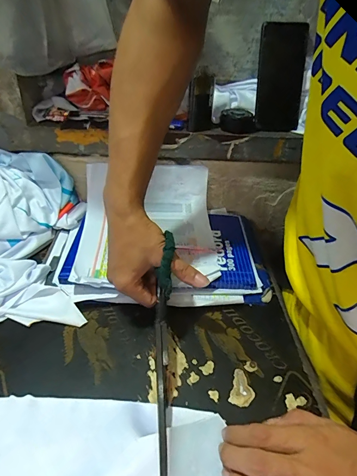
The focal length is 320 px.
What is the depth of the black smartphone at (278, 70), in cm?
55.3
